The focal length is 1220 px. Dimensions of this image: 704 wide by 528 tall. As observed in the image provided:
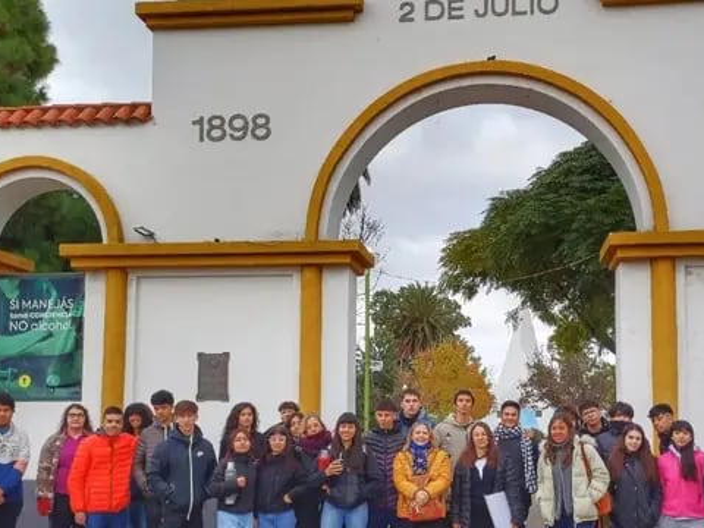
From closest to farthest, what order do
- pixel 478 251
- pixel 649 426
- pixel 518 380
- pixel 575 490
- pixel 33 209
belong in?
1. pixel 575 490
2. pixel 649 426
3. pixel 33 209
4. pixel 478 251
5. pixel 518 380

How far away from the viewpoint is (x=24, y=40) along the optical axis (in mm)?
19982

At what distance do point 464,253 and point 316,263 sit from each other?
68.1ft

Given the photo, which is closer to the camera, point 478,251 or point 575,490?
point 575,490

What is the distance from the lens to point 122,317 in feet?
39.2

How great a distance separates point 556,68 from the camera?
11540 millimetres

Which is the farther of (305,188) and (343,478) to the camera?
(305,188)

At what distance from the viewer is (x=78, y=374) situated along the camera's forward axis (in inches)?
483

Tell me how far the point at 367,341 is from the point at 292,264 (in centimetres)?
1974

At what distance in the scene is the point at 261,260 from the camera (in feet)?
38.6

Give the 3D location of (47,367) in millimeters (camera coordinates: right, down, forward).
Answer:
(-3054, 1038, 12324)

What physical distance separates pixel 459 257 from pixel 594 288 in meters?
6.36

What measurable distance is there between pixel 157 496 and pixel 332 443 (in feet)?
4.53

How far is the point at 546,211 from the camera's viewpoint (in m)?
27.2

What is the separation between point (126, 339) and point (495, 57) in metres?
4.50

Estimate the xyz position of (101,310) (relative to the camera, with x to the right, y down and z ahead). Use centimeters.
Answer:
(-246, 46, 1207)

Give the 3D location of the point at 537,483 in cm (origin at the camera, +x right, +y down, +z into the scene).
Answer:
(142, 168, 930)

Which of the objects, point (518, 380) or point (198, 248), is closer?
point (198, 248)

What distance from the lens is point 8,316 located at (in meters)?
12.5

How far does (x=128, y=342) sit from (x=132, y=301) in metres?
0.41

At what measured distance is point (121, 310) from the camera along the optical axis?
1196 cm

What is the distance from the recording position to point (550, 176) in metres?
28.2

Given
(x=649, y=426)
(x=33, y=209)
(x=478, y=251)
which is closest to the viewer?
(x=649, y=426)
